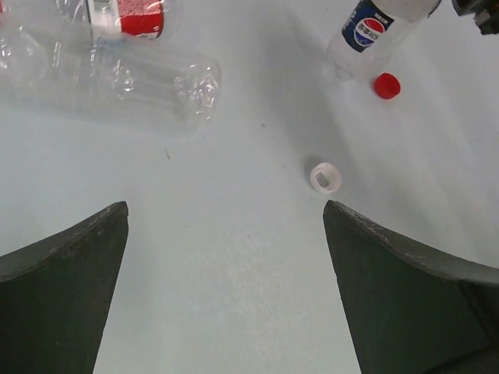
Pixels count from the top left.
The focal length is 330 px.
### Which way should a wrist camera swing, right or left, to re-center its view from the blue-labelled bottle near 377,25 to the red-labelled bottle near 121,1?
Left

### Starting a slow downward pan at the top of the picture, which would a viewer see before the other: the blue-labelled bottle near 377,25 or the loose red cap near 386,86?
The blue-labelled bottle

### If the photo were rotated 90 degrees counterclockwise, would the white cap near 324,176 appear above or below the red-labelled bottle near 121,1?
Above

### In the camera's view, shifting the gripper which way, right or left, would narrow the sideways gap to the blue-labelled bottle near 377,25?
Right

